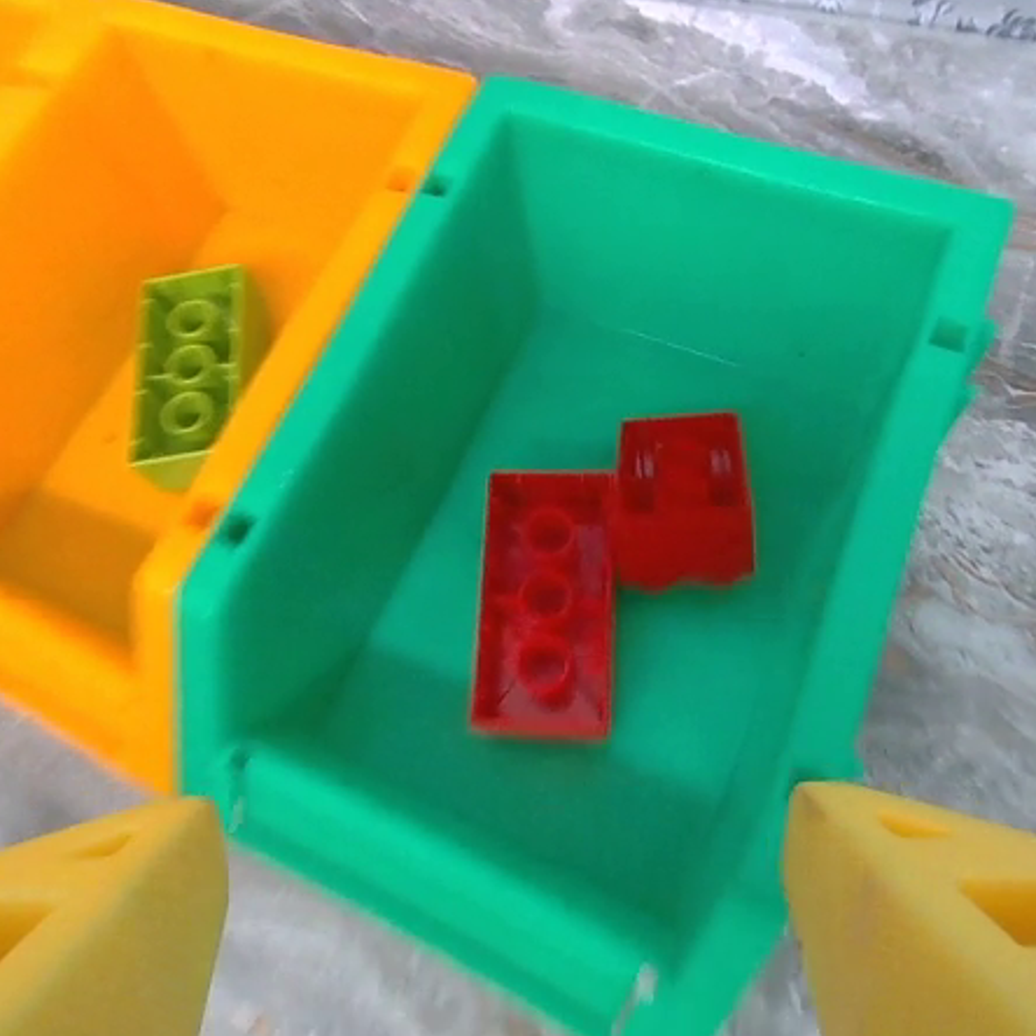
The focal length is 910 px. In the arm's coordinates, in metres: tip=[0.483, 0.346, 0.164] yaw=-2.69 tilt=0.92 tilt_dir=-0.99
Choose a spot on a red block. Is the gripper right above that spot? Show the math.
Red block: at (544, 663)
Where the gripper would land: (586, 885)
Gap right in the picture ≈ -0.008 m
Gap up in the picture ≈ 0.050 m
Picture right, in the arm's axes = (cos(yaw), sin(yaw)) = (cos(-2.69), sin(-2.69)) = (-0.900, -0.436)
Picture up, in the arm's axes = (-sin(yaw), cos(yaw)) = (0.436, -0.900)
Move = gap right * picture right + gap up * picture up = -0.008 * (-0.900, -0.436) + 0.050 * (0.436, -0.900) = (0.029, -0.042) m
Target = tip + move = (0.483, 0.346) + (0.029, -0.042) = (0.512, 0.304) m
Length of the move = sqrt(0.029^2 + (-0.042)^2) = 0.051 m
Lined up (within 0.02 m)? 0.051 >= 0.02, so no
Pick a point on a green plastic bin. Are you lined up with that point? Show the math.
Green plastic bin: at (596, 264)
Where the gripper would land: (586, 885)
Gap right in the picture ≈ 0.012 m
Gap up in the picture ≈ 0.152 m
Picture right, in the arm's axes = (cos(yaw), sin(yaw)) = (cos(-2.69), sin(-2.69)) = (-0.900, -0.436)
Picture up, in the arm's axes = (-sin(yaw), cos(yaw)) = (0.436, -0.900)
Move = gap right * picture right + gap up * picture up = 0.012 * (-0.900, -0.436) + 0.152 * (0.436, -0.900) = (0.055, -0.142) m
Target = tip + move = (0.483, 0.346) + (0.055, -0.142) = (0.538, 0.204) m
Length of the move = sqrt(0.055^2 + (-0.142)^2) = 0.152 m
Lined up (within 0.02 m)? 0.152 >= 0.02, so no
